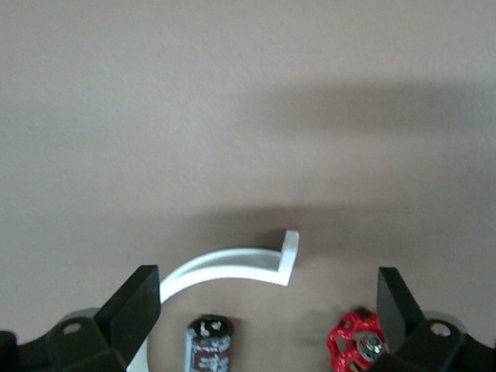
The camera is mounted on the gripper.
[INFO] wrist-cam vertical offset from the tool axis to the red valve near x=357, y=345 (centimeters; positive means up): -6.0
[INFO] lateral gap from the gripper to the red valve near x=357, y=345 (centimeters; use signs: + is right): +4.9
[INFO] L/R offset from the gripper to the white curved bracket near x=233, y=266 (centimeters; use signs: + is right): -2.5
[INFO] the red valve near x=357, y=345 forward separation from the fingertips along the gripper's pointing direction (centimeters): 4.8
[INFO] approach-axis distance from fingertips to the white curved bracket near x=233, y=266 (centimeters): 5.7
